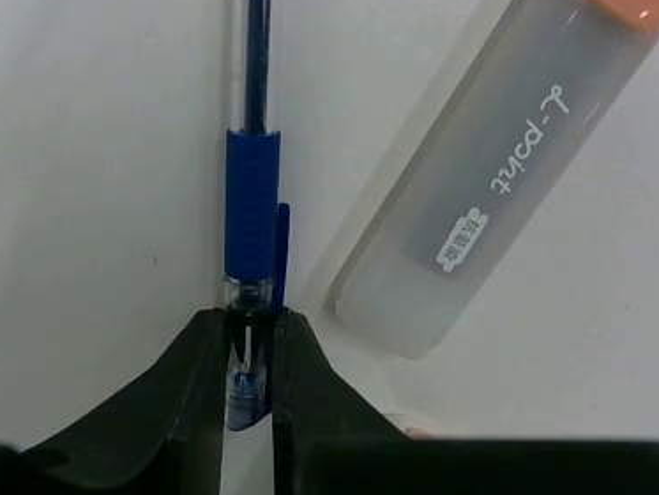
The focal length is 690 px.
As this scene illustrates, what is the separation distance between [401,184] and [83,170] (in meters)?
0.06

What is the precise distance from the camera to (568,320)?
15.0cm

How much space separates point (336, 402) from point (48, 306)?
0.08 meters

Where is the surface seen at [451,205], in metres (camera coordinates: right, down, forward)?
(0.024, -0.008, 0.138)

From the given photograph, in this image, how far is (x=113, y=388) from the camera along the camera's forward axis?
15.2cm

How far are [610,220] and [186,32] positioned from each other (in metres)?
0.09

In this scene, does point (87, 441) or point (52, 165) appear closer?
point (87, 441)

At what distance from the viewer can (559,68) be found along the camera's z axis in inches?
5.05

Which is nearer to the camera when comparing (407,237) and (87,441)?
(87,441)

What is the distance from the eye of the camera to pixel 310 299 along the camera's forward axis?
14.6 cm

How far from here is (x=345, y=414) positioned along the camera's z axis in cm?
8.9

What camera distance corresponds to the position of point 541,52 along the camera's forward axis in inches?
5.04

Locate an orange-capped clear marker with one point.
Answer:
(555, 103)

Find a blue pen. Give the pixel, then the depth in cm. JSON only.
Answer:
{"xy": [253, 85], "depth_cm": 12.9}

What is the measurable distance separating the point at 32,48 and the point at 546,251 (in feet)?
0.36

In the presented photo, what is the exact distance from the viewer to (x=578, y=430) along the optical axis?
159 mm

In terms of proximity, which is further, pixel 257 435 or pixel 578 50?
pixel 257 435

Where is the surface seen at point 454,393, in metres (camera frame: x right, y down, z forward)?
(0.027, 0.032, 0.155)

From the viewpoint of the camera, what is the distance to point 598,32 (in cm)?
12.5
